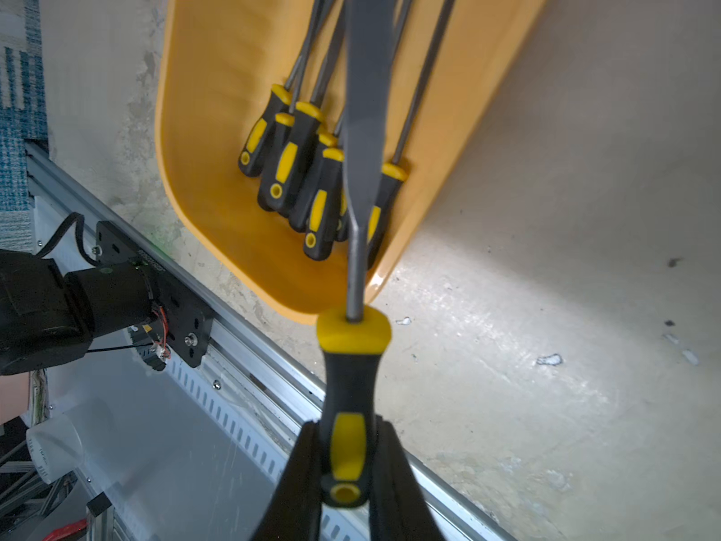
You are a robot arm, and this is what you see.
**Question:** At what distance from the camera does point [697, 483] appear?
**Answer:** 0.149 metres

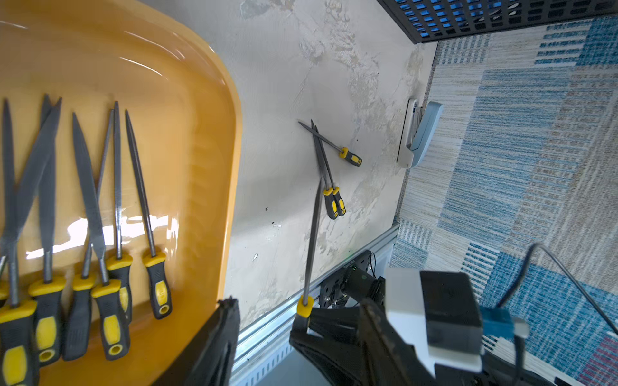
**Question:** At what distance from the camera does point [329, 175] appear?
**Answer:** 0.365 metres

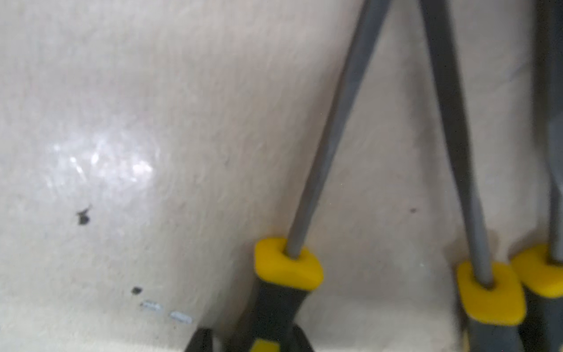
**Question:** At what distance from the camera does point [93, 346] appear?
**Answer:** 0.090 metres

